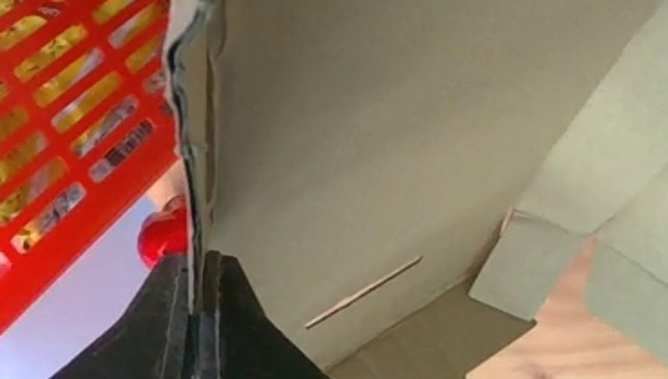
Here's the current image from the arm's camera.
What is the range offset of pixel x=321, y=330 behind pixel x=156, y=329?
That's about 140 millimeters.
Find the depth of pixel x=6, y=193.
I'd estimate 336 millimeters.
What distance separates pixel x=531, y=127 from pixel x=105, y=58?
Roughly 221 millimeters.
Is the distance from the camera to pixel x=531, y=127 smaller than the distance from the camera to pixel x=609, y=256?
Yes
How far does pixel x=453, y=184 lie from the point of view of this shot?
It's roughly 230 millimeters from the lens.
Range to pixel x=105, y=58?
Maybe 373 millimeters.
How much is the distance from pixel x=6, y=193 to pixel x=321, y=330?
About 178 millimeters apart.
